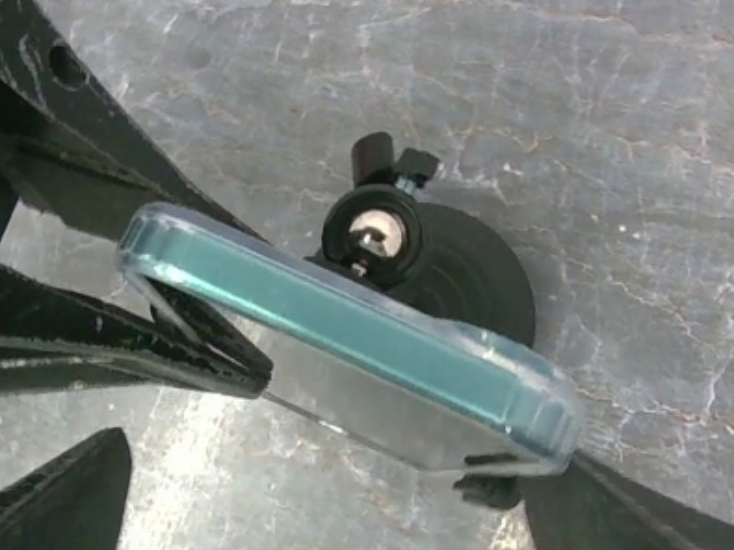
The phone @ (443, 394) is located 6 centimeters from the end effector's fingertips.
